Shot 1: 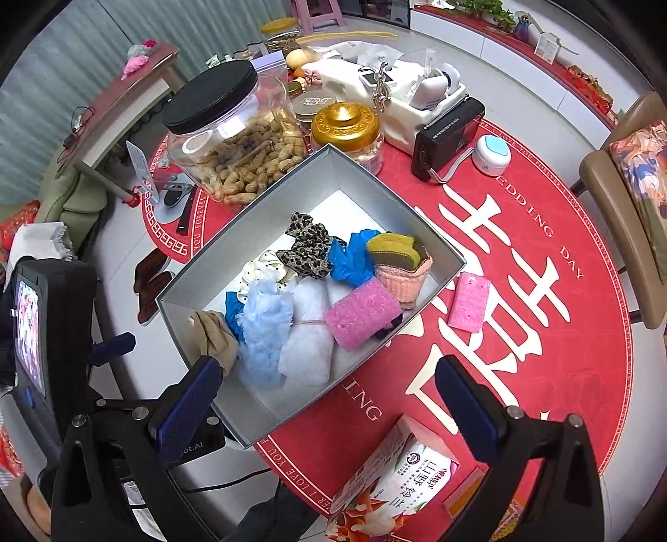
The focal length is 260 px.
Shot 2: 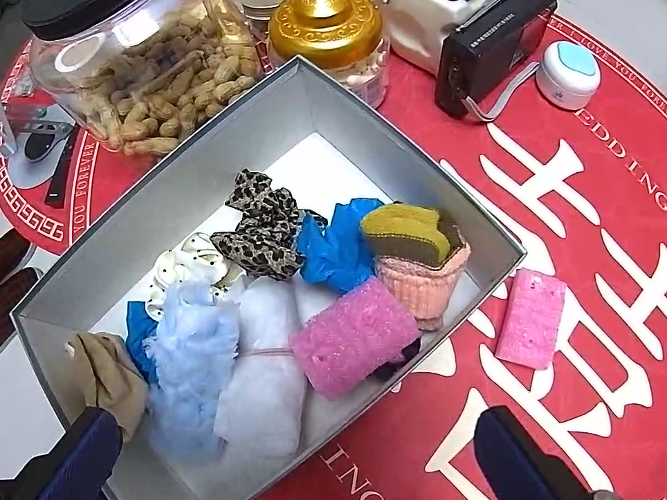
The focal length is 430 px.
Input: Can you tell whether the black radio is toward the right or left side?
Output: right
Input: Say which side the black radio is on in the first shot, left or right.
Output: right
